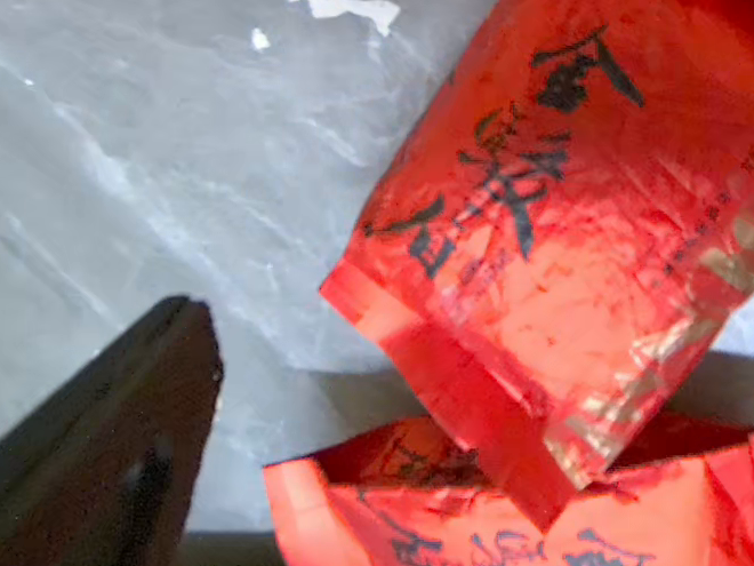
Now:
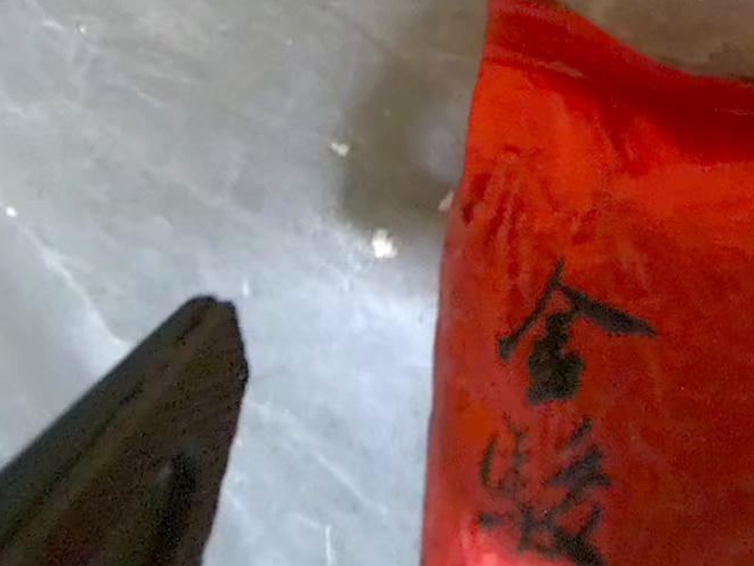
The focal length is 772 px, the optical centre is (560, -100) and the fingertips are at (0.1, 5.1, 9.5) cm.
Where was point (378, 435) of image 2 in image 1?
[286, 184]
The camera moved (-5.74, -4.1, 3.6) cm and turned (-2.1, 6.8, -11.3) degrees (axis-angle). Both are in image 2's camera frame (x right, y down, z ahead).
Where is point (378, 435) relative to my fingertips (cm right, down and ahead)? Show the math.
Match in image 1: (286, 184)
Lens distortion: small
Without the rotation = (286, 184) rotated by (2.1, -6.8, 11.3) degrees = (131, 96)
Shift in y = 96 - 435 = -339 px
Pixels from centre = 96 - (-100) = 196 px
Depth = (focal length * move down - pixels from centre * move ahead) / shift = (772 * (-4.1) - 196 * 3.6) / (-339) = (-3165.2 - 705.6) / (-339) = -3870.8 / (-339) = 11.4 cm
Right of the camera ≈ -2.7 cm
Down from the camera ≈ 7.4 cm
From the fingertips = (right, down, depth) - fingertips = (-2.7, 7.4, 11.4) - (0.1, 5.1, 9.5) = (-2.8, 2.3, 1.9) cm
Would the fingertips close on that exact spot? no
